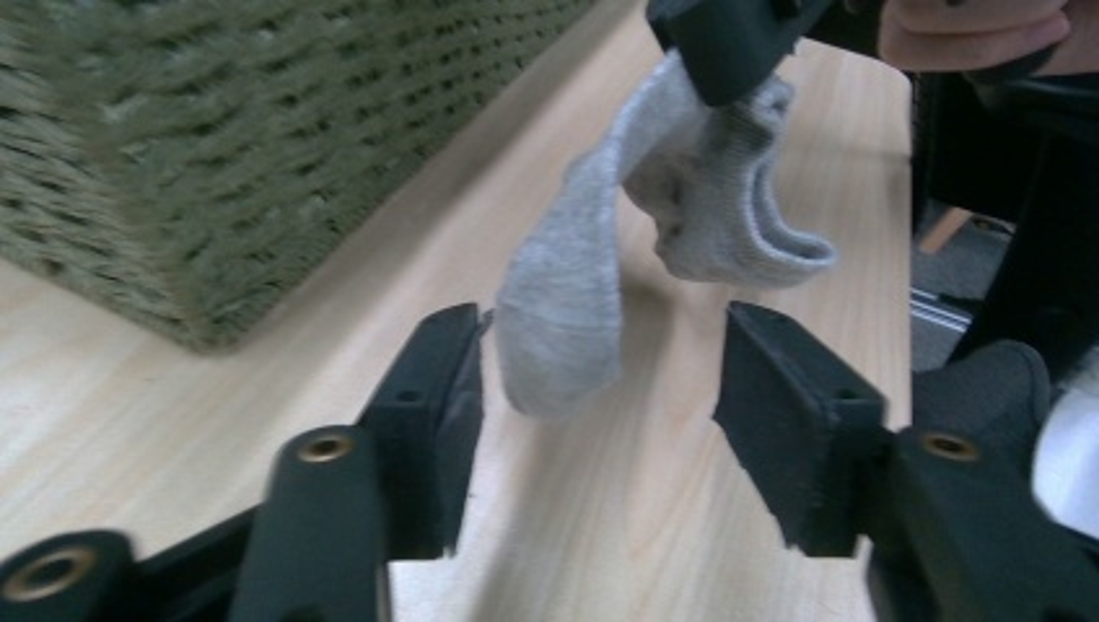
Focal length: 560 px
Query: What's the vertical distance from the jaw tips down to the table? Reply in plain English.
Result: The drop is 5.7 centimeters.
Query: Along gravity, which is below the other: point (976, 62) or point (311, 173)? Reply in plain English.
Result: Point (311, 173) is lower.
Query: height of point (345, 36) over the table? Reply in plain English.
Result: Its height is 6.5 centimeters.
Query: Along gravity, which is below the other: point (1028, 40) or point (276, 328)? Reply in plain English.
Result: Point (276, 328) is lower.
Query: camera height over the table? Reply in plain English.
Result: It's 14.7 centimeters up.
